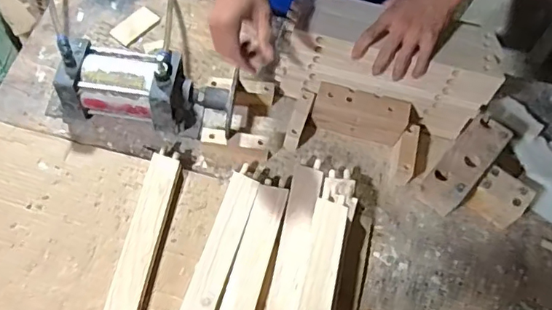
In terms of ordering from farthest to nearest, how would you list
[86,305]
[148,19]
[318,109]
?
[148,19]
[318,109]
[86,305]

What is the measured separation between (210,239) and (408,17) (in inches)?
15.94

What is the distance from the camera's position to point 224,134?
81.5 cm

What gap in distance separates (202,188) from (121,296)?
0.208 meters

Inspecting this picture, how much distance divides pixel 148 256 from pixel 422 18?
0.492 m

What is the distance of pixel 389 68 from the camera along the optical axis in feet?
2.579

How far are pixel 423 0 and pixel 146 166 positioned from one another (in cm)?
45.7

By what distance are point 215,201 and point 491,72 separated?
42.0 centimetres

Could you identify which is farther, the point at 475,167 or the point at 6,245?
the point at 475,167

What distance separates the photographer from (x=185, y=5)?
973mm

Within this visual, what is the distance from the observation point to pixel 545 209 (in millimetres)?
845

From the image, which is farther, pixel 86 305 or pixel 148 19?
pixel 148 19

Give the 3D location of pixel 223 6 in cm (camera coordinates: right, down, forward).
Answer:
(-6.8, -18.8, 67.7)

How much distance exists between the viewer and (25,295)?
2.205 ft

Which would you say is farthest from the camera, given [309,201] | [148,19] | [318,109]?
[148,19]

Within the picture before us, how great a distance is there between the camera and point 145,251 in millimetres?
716

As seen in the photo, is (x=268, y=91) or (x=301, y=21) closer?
(x=301, y=21)

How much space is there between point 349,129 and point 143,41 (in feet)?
1.287

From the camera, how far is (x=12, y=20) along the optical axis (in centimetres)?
168.7

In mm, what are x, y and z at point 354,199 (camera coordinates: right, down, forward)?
(108, 65, 761)

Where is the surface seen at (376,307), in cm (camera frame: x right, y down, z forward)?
(13.9, 21.5, 74.7)

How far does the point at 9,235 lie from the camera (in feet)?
2.332

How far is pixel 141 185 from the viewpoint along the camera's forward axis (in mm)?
773
